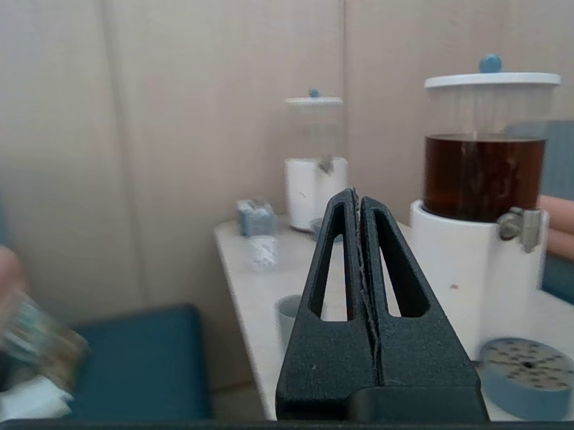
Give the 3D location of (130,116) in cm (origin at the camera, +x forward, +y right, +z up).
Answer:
(130.2, -50.1, 31.6)

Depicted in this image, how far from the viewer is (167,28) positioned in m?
1.275

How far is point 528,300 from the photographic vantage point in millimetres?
569

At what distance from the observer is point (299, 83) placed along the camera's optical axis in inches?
57.72

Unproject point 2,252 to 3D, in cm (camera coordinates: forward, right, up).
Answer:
(111.9, -76.9, -10.2)

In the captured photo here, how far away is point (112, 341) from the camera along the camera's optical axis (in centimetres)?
124.6

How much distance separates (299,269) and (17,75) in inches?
38.53

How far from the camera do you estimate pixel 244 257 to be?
1.112 meters

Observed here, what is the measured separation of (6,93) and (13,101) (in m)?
0.025

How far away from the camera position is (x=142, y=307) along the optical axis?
1.475 metres

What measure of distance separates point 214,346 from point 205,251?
41.1cm

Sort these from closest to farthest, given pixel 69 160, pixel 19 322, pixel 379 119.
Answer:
pixel 19 322 < pixel 69 160 < pixel 379 119

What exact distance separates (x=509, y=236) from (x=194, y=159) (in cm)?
110.8

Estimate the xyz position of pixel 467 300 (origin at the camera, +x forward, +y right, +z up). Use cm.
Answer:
(55.7, 26.8, -12.6)

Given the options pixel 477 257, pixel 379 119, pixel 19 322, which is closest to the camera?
pixel 477 257

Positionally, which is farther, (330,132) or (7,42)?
(330,132)

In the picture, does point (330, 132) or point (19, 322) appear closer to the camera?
point (19, 322)

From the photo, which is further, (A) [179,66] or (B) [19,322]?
(A) [179,66]

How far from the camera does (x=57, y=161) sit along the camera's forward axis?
1.265 m

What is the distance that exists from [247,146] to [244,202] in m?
0.225

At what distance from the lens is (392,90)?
1.604 m

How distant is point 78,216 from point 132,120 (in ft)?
1.180

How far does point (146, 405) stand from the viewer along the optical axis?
955 millimetres
